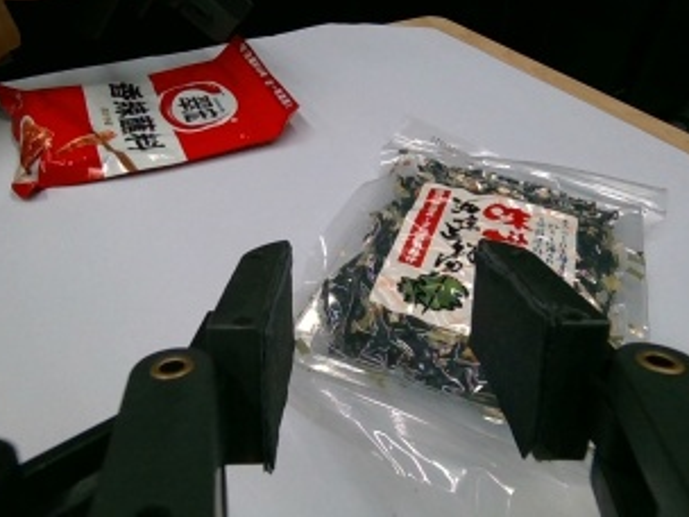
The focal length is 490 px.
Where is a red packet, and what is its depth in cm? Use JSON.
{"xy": [96, 132], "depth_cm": 37.7}
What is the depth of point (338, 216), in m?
0.318
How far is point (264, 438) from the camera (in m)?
0.074
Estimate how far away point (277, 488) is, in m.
0.199
